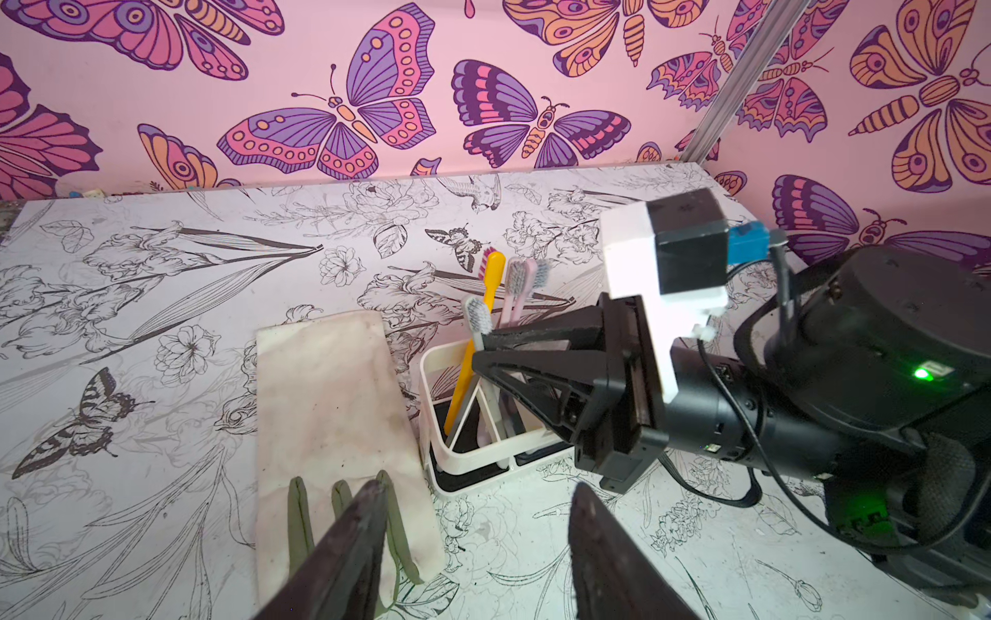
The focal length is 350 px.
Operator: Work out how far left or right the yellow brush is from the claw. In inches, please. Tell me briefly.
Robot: About 0.4 inches right.
